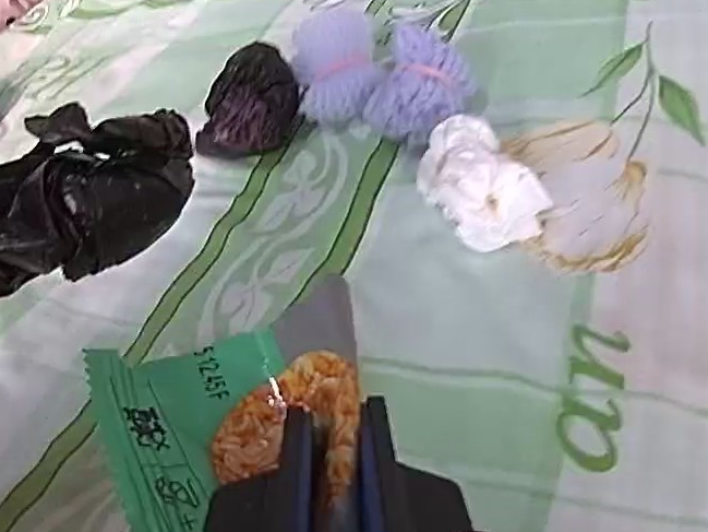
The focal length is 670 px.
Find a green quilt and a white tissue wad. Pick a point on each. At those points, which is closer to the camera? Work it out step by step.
Green quilt: at (687, 387), depth ≈ 22.1 cm
White tissue wad: at (493, 200), depth ≈ 30.3 cm
Depths: 22.1 < 30.3
Closer to the camera: green quilt
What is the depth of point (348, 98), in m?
0.42
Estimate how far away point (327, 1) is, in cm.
59.9
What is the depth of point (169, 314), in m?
0.36
